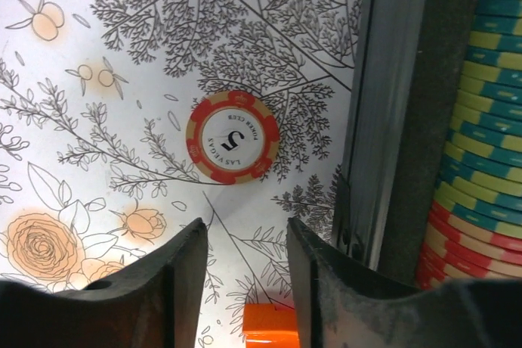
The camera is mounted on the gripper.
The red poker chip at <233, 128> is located 4 cm from the end effector's fingertips.
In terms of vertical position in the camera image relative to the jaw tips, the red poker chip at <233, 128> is further up.
